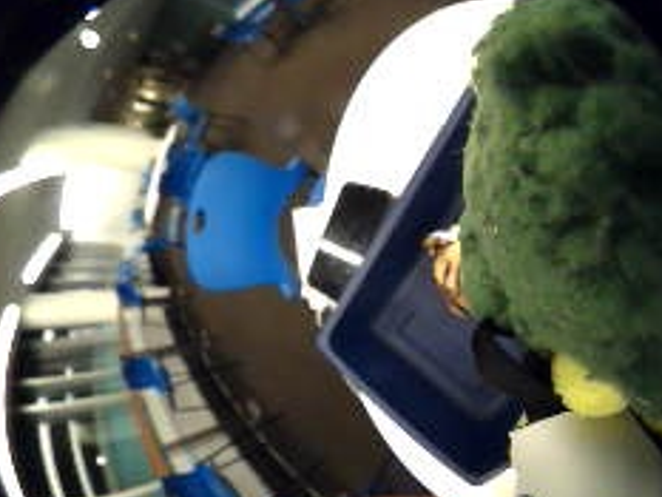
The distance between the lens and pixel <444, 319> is 249 millimeters.
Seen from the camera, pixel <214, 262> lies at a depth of 650 millimeters.
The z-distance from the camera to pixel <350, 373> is 219 millimeters.
